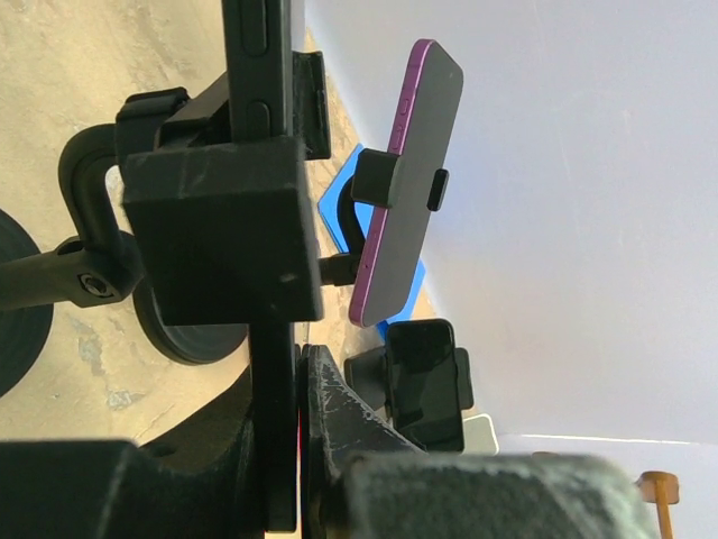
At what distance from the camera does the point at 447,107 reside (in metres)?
0.266

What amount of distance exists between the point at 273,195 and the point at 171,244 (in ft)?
0.057

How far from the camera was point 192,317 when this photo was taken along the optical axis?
3.09 inches

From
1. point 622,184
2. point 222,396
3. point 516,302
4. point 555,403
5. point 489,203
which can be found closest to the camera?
point 222,396

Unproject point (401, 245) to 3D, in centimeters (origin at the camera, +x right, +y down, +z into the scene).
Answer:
(2.2, -1.3, 26.8)

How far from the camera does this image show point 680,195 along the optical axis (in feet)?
1.985

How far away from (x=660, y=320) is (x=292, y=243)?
812 mm

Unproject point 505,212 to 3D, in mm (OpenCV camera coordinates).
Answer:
(201, -78, 685)

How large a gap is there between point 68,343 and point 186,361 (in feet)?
0.276

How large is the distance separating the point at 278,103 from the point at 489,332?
0.834 m

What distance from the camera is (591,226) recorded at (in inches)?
26.21

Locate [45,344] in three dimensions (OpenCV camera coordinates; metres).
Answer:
(-0.174, 0.041, 0.252)

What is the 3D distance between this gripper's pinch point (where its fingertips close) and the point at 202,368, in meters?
0.234

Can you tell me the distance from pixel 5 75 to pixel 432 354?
0.437m

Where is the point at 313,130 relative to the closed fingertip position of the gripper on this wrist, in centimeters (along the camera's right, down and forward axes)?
(0.7, -6.2, -2.4)

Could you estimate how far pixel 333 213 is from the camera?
1.804ft

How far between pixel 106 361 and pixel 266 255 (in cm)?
26.1

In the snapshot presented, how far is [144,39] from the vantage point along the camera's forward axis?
338mm

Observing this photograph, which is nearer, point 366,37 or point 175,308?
point 175,308

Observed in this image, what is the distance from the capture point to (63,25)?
28.4cm

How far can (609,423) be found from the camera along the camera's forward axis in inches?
37.32

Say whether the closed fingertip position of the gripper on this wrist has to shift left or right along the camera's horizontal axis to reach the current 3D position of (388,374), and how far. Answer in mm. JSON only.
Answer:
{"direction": "right", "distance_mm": 51}

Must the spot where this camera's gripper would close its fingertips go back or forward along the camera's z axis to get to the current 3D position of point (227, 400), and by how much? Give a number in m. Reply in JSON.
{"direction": "back", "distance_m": 0.050}

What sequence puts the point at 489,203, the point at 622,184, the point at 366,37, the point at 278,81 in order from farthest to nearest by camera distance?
the point at 489,203 → the point at 622,184 → the point at 366,37 → the point at 278,81

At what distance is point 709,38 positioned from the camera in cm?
49.4

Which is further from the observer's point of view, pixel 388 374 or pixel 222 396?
pixel 388 374

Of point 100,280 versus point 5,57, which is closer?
point 100,280
